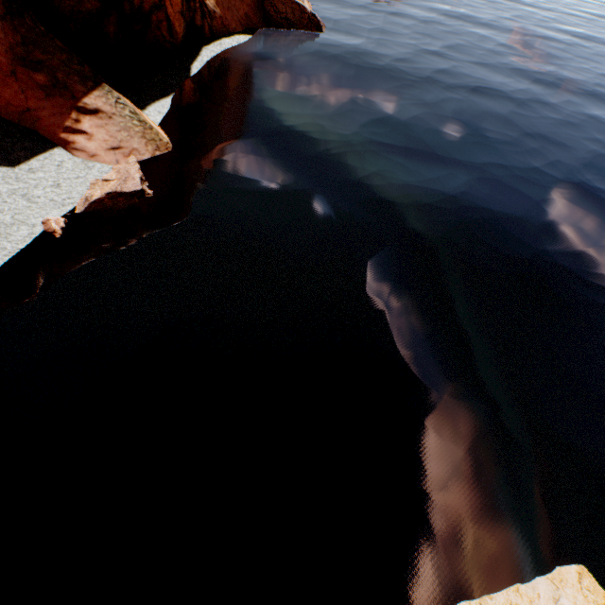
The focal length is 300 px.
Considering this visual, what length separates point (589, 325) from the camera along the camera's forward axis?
1035 cm

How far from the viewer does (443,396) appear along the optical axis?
318 inches

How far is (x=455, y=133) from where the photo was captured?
1781cm

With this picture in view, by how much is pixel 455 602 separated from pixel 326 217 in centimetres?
1096

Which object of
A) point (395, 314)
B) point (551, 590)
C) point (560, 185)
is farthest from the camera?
point (560, 185)

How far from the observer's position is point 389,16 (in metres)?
33.1

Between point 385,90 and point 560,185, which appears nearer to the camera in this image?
point 560,185

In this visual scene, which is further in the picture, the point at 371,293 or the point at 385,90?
the point at 385,90

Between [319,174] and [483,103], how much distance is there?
661 inches

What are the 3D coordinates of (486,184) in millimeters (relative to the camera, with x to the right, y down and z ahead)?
(9022, -5775, 14844)

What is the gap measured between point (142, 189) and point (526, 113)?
1013 inches

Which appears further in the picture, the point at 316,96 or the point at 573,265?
the point at 316,96

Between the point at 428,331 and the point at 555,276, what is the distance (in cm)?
651

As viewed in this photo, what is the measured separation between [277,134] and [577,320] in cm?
1461

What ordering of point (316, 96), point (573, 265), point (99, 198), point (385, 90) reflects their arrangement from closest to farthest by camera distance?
point (99, 198) → point (573, 265) → point (316, 96) → point (385, 90)

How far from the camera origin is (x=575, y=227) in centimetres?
1373

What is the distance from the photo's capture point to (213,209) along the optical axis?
11094mm

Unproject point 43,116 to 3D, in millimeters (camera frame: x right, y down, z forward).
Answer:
(-9235, -6635, 10805)

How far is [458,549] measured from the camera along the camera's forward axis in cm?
618

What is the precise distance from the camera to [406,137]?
16.6m

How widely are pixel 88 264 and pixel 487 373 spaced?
39.5 ft

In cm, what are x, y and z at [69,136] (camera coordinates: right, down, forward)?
(-854, -608, 1109)

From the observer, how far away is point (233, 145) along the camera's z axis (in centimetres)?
1380
